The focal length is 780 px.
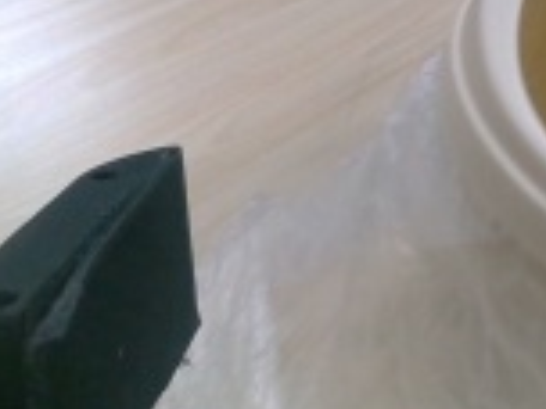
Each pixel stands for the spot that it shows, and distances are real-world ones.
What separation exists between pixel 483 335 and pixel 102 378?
0.13 metres

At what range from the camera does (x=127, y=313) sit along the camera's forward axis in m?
0.08

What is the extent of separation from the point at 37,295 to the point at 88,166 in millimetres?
277

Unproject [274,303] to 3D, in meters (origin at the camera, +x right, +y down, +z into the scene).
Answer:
(0.001, 0.027, 0.223)

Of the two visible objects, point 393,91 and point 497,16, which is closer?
point 497,16

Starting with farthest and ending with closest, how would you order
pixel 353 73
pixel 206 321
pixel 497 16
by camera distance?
1. pixel 353 73
2. pixel 206 321
3. pixel 497 16

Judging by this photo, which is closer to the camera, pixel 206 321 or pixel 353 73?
pixel 206 321

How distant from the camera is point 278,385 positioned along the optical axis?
0.21m

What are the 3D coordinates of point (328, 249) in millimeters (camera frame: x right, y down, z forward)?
(17, 13, 226)

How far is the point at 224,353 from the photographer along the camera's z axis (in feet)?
0.71

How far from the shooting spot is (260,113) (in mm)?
368

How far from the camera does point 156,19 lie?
41.6 cm

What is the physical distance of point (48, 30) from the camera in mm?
405

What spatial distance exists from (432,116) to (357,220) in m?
0.04

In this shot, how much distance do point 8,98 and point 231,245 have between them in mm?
181

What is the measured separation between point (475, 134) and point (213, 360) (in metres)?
0.10

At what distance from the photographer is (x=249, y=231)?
0.778ft

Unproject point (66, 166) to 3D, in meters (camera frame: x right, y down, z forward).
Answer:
(-0.083, -0.016, 0.341)

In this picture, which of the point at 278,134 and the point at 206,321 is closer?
the point at 206,321

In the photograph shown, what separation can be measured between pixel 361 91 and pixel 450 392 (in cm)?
20.4

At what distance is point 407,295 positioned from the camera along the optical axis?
20.7cm

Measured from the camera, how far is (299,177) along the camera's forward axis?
0.34m

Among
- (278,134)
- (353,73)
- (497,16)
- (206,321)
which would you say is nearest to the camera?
(497,16)
